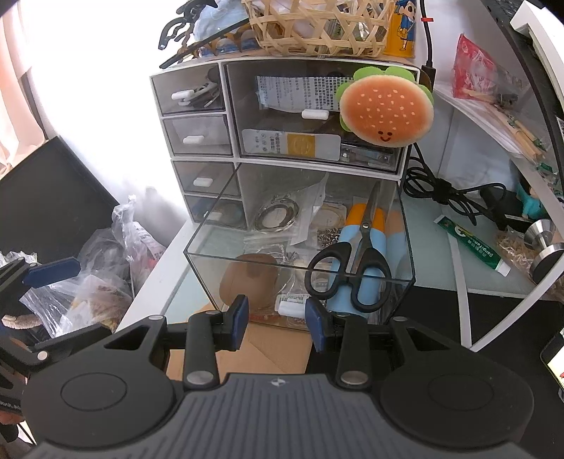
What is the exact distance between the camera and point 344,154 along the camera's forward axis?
20.2cm

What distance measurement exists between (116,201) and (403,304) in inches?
27.56

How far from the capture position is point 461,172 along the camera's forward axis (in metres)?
0.311

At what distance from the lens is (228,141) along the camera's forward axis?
221 millimetres

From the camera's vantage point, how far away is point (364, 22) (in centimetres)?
11.2

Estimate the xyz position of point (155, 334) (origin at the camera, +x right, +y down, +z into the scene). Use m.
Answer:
(-0.040, 0.031, 0.074)

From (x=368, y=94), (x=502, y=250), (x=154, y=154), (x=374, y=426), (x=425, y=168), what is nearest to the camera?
(x=374, y=426)

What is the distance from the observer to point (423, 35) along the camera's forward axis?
7.46 inches

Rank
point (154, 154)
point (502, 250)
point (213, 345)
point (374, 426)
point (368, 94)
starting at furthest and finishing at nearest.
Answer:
point (154, 154), point (502, 250), point (368, 94), point (213, 345), point (374, 426)

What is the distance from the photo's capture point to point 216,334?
9.1 centimetres

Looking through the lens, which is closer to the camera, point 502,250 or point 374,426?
point 374,426

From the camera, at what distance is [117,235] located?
525mm

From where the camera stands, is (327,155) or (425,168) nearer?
(327,155)

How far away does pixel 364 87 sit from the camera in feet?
0.437

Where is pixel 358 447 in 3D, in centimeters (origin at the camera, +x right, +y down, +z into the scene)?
(1.4, 3.7, 3.3)

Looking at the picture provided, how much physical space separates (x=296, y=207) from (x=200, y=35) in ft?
0.680

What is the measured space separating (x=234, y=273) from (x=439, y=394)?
0.463 feet

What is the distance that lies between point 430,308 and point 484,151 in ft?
0.839

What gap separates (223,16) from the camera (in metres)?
0.183

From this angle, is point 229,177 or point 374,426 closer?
point 374,426

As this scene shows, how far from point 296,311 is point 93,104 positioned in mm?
569

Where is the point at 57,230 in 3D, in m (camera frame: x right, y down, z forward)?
(-0.522, -0.018, 0.453)

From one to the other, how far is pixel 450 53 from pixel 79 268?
18.19 inches
